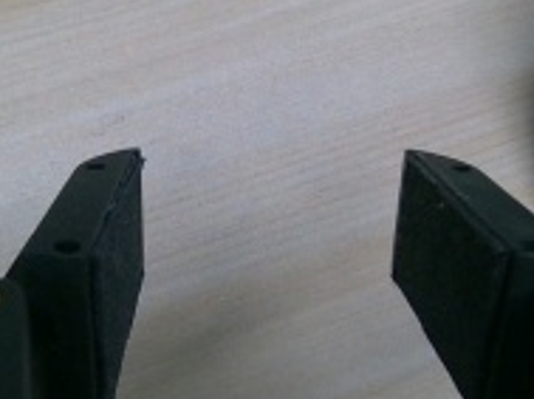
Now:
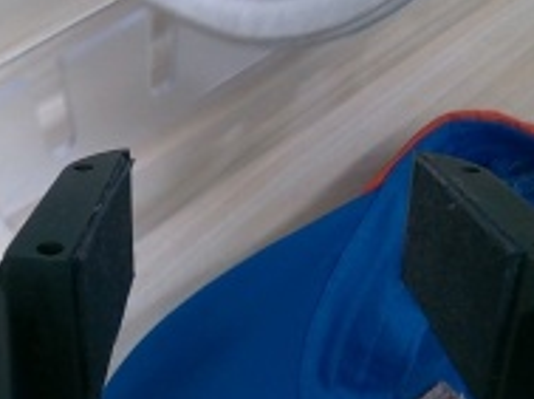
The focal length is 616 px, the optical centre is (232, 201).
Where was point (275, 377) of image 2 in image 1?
out of view
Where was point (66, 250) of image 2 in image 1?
on the gripper
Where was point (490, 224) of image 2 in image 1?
on the gripper
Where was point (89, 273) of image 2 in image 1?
on the gripper
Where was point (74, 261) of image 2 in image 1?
on the gripper
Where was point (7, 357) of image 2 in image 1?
on the gripper
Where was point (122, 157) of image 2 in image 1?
on the gripper
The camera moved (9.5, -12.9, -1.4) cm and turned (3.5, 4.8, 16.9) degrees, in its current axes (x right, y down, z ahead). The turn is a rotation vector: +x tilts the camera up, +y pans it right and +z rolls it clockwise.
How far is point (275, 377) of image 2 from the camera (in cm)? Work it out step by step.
Match in image 1: out of view, so can't triangulate
Estimated depth ≈ 17.9 cm
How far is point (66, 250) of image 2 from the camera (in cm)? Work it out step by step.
Match in image 1: it moves with the camera, so can't triangulate
Estimated depth ≈ 7.9 cm
